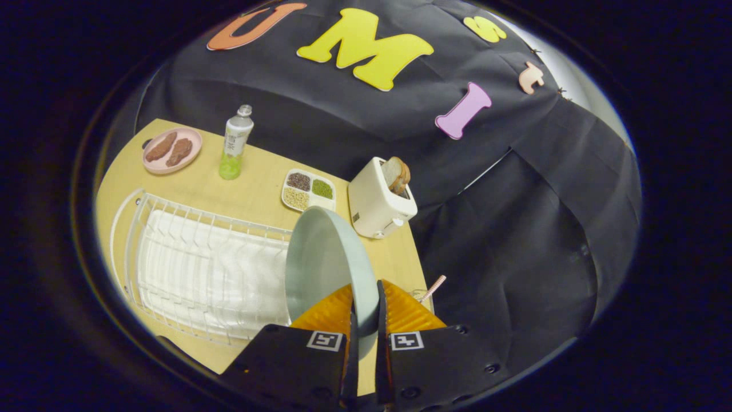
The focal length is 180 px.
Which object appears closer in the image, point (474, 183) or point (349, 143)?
point (349, 143)

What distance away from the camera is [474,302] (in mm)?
672

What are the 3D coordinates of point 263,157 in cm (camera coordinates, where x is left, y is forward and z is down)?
(38.0, 54.7, -21.5)

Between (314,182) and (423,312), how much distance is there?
1.918 feet

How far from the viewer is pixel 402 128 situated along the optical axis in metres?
0.676

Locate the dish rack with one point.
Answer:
(200, 269)

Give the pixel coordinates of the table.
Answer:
(189,189)

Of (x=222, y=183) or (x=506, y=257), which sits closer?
(x=222, y=183)

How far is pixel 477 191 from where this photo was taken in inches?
35.48

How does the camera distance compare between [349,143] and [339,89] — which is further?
[349,143]

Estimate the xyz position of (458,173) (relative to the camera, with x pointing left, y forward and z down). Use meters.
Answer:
(-0.481, 0.915, -0.230)

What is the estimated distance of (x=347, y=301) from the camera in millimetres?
106

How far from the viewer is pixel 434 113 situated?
63.0cm

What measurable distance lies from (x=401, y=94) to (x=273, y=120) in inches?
19.39

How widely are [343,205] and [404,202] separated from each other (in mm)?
211

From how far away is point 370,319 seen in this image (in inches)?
3.66

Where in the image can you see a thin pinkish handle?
(433,287)

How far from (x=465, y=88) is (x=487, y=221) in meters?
0.734

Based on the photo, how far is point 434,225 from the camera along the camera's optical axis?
3.525ft

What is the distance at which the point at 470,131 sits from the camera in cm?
71.0

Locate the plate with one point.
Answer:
[325,262]
